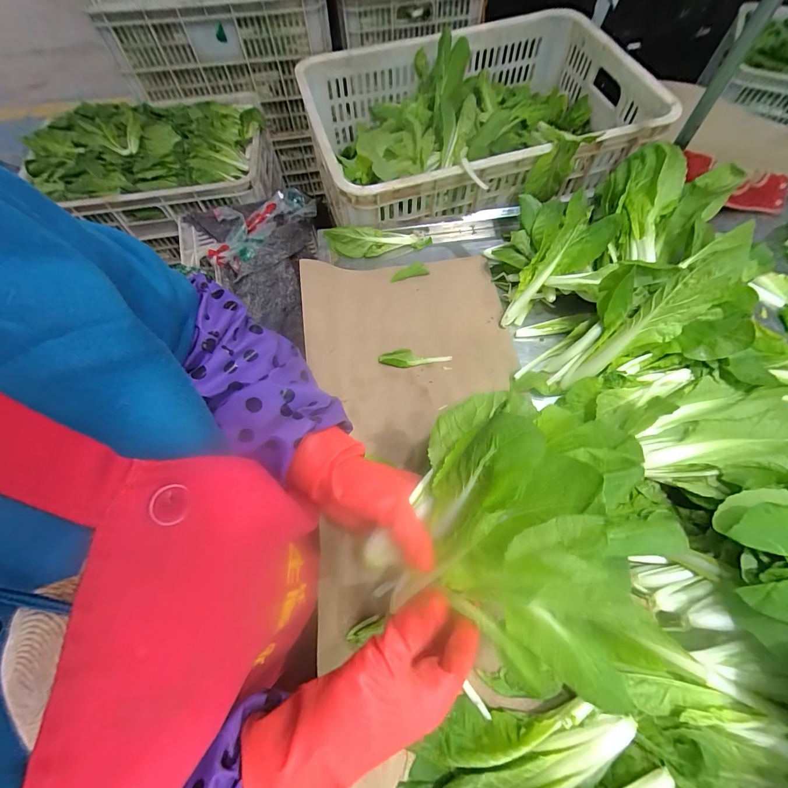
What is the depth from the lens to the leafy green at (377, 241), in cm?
57.5
